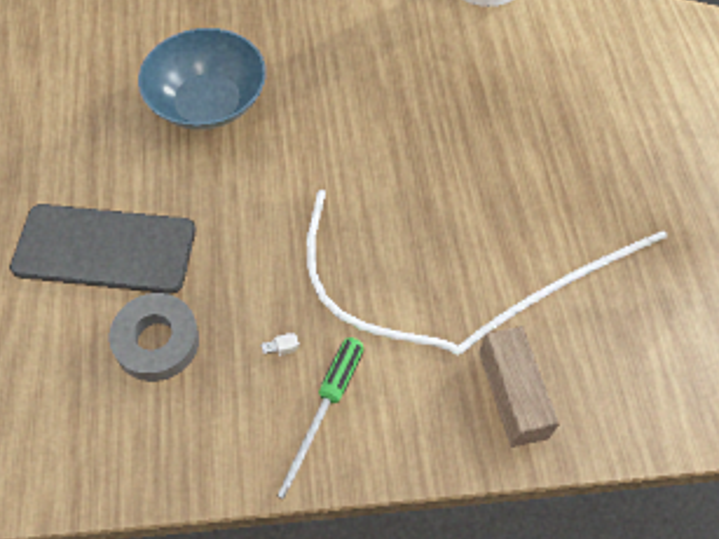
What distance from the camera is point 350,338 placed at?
682mm

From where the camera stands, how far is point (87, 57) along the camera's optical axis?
84.4cm

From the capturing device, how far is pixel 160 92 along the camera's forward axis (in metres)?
0.805

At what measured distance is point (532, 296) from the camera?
0.718 m

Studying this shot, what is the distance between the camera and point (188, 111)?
80.7 cm

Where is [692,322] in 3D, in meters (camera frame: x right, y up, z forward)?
(0.276, -0.043, 0.718)

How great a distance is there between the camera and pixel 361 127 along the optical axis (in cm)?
80.8

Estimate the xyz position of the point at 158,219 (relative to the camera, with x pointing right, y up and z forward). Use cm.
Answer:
(-18.3, 4.6, 74.2)

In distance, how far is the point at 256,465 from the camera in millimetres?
648

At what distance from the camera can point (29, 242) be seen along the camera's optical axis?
727 millimetres

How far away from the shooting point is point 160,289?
2.327 feet
